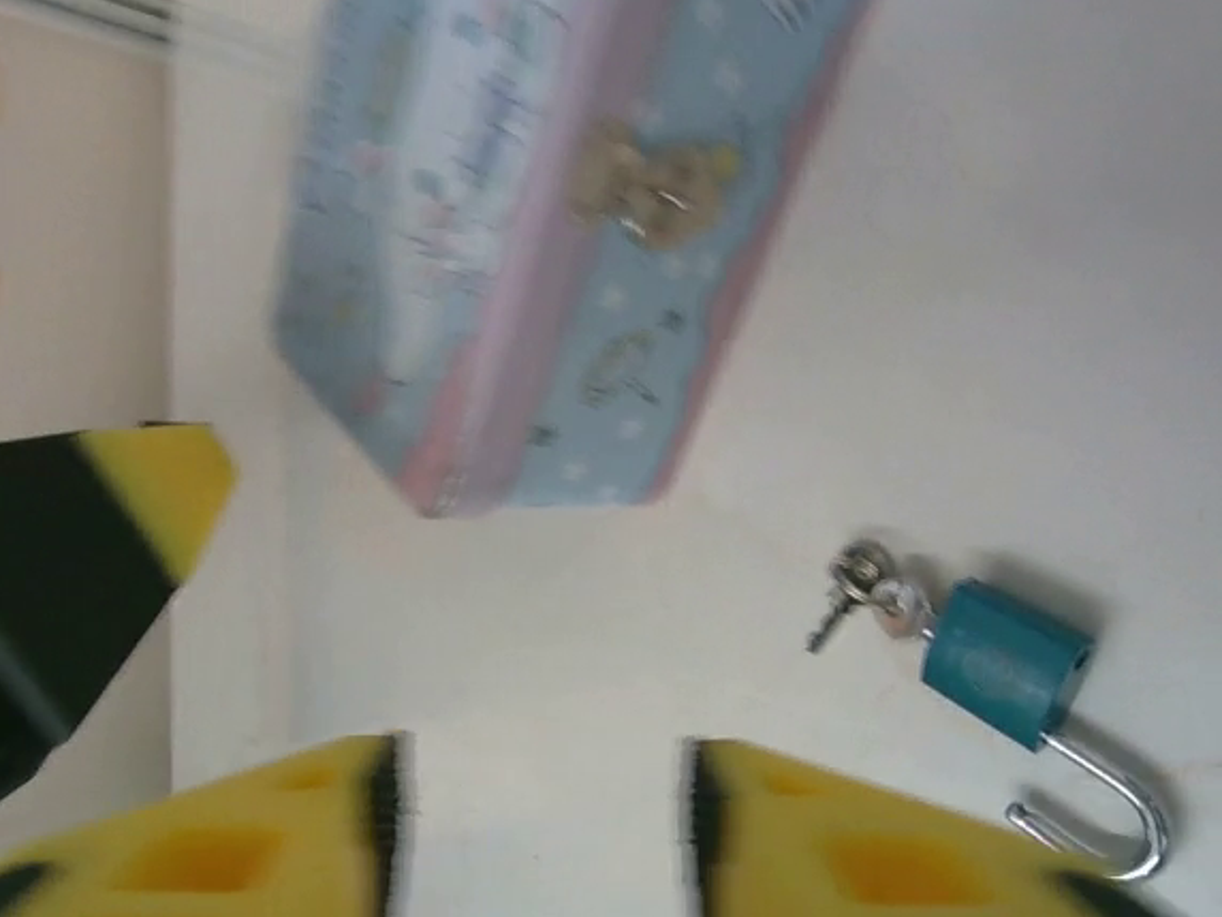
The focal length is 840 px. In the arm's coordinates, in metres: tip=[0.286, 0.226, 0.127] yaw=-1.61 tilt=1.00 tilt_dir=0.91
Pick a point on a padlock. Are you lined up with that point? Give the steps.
Padlock: pixel (1007, 665)
Where the gripper would land, going straight down: (980, 671)
Offset right in the picture: about 0.005 m
Offset up in the picture: about 0.002 m
Picture right, in the arm's axes = (cos(yaw), sin(yaw)) = (cos(-1.61), sin(-1.61)) = (-0.039, -0.999)
Picture up, in the arm's axes = (-sin(yaw), cos(yaw)) = (0.999, -0.039)
Move = offset right * picture right + offset up * picture up = 0.005 * (-0.039, -0.999) + 0.002 * (0.999, -0.039) = (0.002, -0.005) m
Goal = tip + move = (0.286, 0.226) + (0.002, -0.005) = (0.288, 0.221) m
Distance to move = sqrt(0.002^2 + (-0.005)^2) = 0.005 m
Lined up (within 0.02 m)? 0.005 < 0.02, so yes
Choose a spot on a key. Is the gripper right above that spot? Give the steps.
Key: pixel (859, 597)
Where the gripper would land, going straight down: (980, 671)
Offset right in the picture: about -0.031 m
Offset up in the picture: about 0.012 m
Picture right, in the arm's axes = (cos(yaw), sin(yaw)) = (cos(-1.61), sin(-1.61)) = (-0.039, -0.999)
Picture up, in the arm's axes = (-sin(yaw), cos(yaw)) = (0.999, -0.039)
Move = offset right * picture right + offset up * picture up = -0.031 * (-0.039, -0.999) + 0.012 * (0.999, -0.039) = (0.013, 0.031) m
Goal = tip + move = (0.286, 0.226) + (0.013, 0.031) = (0.299, 0.257) m
Distance to move = sqrt(0.013^2 + 0.031^2) = 0.034 m
Lined up (within 0.02 m)? 0.034 >= 0.02, so no
